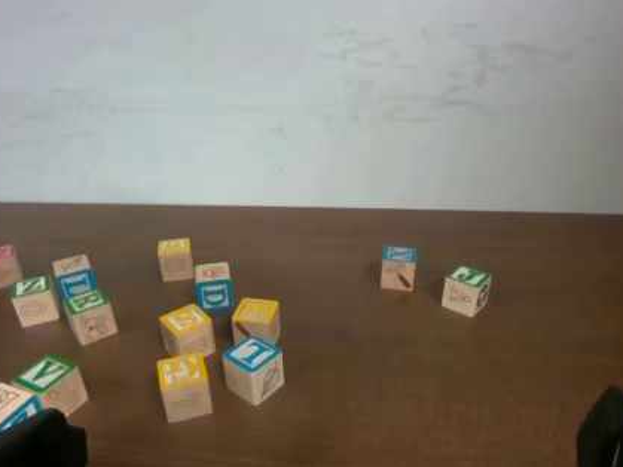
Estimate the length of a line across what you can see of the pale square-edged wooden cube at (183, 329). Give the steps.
Actual size ≈ 3.8 cm
Endpoints: (161, 329), (213, 329)
Size in the image = 213 - 161 = 52 px
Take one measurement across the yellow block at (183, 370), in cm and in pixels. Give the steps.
Actual size ≈ 3.0 cm
Endpoints: (159, 375), (204, 366)
Size in the image = √((204 - 159)² + (375 - 366)²) = 46 px
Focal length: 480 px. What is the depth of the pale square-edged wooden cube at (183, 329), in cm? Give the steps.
Depth = focal length × actual size / size in the image = 480 × 3.8 / 52 = 35.1 cm
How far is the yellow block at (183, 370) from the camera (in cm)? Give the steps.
Depth = focal length × actual size / size in the image = 480 × 3.0 / 46 = 31.3 cm
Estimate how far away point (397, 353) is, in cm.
37.8
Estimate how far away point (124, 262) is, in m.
0.512
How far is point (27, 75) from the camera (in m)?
0.576
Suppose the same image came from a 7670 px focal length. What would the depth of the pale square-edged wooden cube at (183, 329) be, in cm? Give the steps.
Depth = focal length × actual size / size in the image = 7670 × 3.8 / 52 = 560.5 cm
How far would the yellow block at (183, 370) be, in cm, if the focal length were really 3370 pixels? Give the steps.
Depth = focal length × actual size / size in the image = 3370 × 3.0 / 46 = 219.8 cm
